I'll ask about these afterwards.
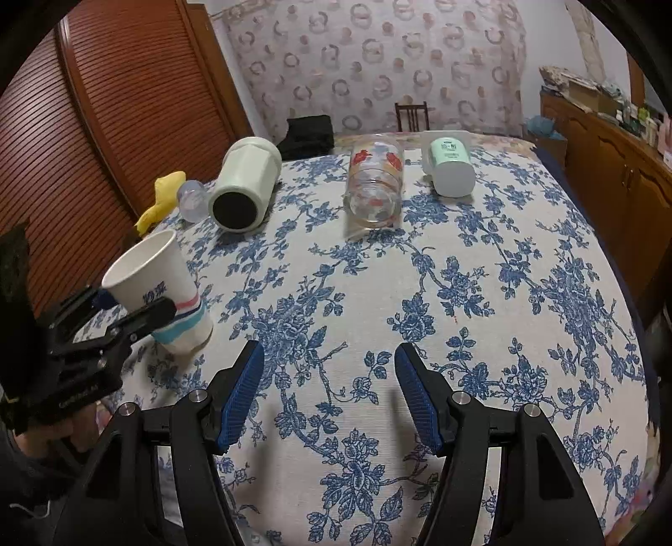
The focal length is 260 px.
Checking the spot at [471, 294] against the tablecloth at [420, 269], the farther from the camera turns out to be the tablecloth at [420, 269].
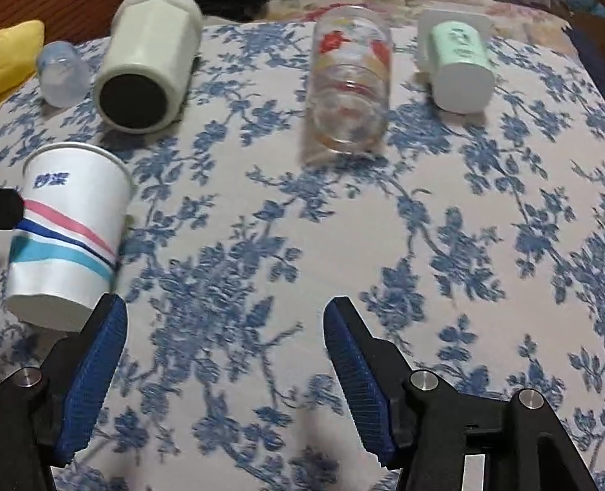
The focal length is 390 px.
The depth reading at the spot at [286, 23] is 379 millimeters.
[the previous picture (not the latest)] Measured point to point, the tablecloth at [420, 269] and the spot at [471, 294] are 45 millimeters apart.
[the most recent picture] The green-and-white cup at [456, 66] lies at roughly 228 millimeters from the camera.
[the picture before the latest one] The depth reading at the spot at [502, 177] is 251 millimeters.
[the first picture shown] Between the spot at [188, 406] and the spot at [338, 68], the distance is 2159 millimeters.
